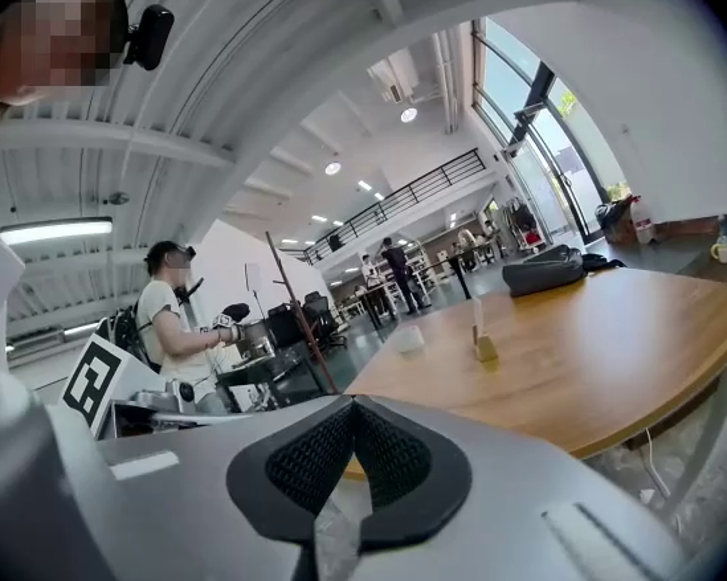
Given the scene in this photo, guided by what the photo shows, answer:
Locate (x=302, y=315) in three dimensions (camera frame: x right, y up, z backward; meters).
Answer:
(-0.427, -0.177, -1.362)

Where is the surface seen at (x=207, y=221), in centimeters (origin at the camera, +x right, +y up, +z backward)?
(-196.3, 88.9, -207.1)

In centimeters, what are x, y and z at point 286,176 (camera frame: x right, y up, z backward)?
(-217.5, 329.2, -511.1)

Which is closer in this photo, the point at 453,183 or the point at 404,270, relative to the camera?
the point at 404,270

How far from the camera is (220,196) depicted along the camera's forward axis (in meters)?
1.810

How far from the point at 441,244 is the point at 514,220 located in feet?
7.757

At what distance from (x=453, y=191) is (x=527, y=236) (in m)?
2.547

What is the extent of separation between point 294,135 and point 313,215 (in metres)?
2.650

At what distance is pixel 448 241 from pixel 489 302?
5813 mm

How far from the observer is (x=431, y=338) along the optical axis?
0.732m

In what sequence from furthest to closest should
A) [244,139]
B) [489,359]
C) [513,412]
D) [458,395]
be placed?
[244,139] > [489,359] > [458,395] > [513,412]

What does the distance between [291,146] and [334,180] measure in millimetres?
1767

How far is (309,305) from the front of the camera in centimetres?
357.5

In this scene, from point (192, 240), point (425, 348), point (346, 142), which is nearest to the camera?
point (425, 348)

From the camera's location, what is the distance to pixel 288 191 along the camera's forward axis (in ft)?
18.786

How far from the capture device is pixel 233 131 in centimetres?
138.2

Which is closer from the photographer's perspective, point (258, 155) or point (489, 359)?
point (489, 359)

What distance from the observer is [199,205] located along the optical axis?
1874 millimetres

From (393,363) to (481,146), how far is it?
649.4 cm

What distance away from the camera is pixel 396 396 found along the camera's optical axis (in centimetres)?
44.7

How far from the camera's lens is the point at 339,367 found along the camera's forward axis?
2419 millimetres

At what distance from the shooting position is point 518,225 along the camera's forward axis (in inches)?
149.25

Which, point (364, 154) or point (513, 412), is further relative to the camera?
point (364, 154)
